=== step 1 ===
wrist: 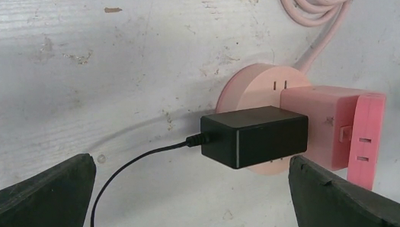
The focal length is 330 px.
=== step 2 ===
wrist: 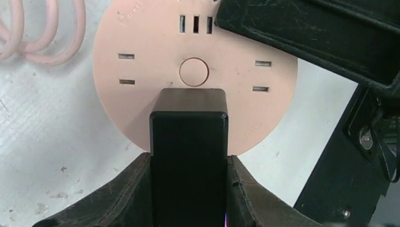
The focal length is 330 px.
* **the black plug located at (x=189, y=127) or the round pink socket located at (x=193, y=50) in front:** The black plug
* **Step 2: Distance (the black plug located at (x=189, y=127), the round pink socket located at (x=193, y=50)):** 0.051 m
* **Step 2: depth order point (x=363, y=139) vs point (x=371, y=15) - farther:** Point (x=363, y=139)
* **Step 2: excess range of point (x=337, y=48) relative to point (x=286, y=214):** 0.063 m
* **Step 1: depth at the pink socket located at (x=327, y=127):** 0.245 m
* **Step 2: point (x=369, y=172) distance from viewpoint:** 0.451 m
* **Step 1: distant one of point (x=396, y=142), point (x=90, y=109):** Point (x=396, y=142)
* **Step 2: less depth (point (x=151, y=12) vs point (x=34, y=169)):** Point (x=151, y=12)
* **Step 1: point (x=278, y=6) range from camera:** 0.312 m
